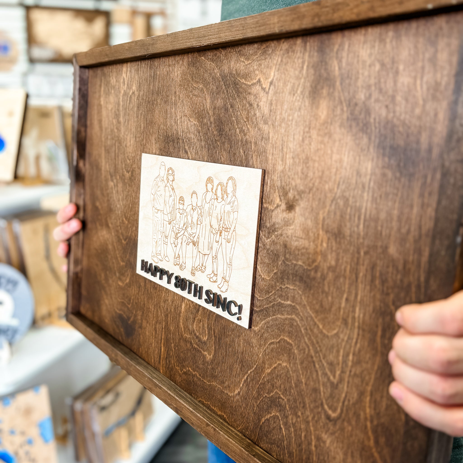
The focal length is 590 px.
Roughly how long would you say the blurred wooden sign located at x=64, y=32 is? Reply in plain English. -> Tip to tip, the blurred wooden sign located at x=64, y=32 measures about 0.32 m.
